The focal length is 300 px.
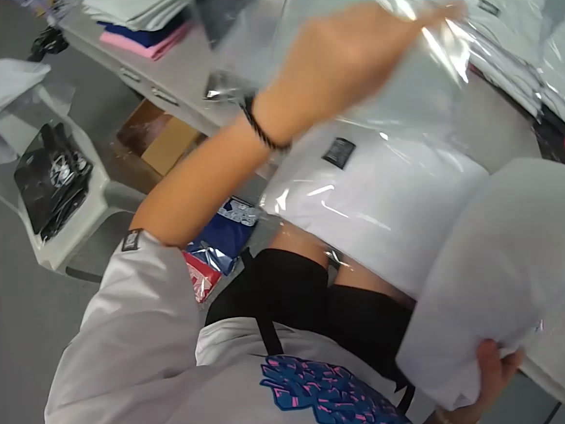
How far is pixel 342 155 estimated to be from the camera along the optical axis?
37.0 centimetres

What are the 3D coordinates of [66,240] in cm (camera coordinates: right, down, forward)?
(-59.8, 7.8, 66.4)

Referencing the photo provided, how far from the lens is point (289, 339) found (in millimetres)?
427

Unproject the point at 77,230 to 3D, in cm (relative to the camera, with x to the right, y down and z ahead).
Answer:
(-55.6, 4.9, 66.8)

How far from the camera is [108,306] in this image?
0.199m

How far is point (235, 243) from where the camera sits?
3.329 ft

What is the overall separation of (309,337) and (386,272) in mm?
173

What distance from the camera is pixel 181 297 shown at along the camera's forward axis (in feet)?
0.877

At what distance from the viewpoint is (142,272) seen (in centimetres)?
23.2

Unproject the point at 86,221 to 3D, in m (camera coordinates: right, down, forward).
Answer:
(-0.524, 0.025, 0.672)

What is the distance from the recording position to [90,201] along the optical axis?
2.231 feet

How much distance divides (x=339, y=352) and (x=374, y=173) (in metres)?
0.277

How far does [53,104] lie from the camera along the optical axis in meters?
0.679

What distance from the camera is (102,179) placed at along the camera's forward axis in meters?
0.696
